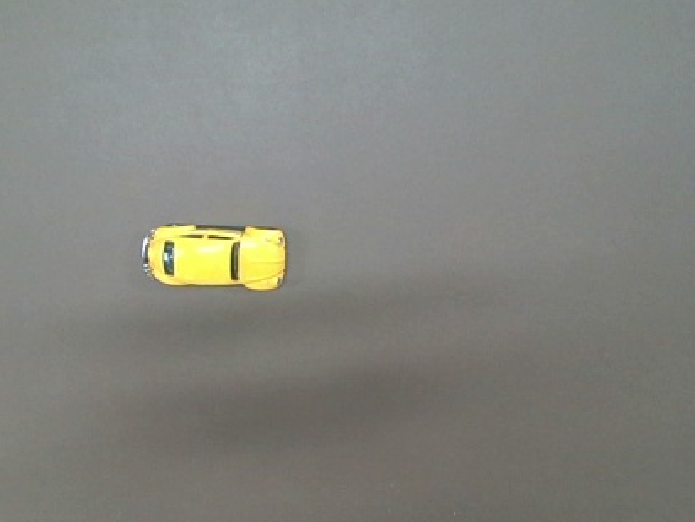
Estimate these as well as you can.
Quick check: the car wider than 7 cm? No.
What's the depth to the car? 48.2 cm.
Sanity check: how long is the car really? 10.9 cm.
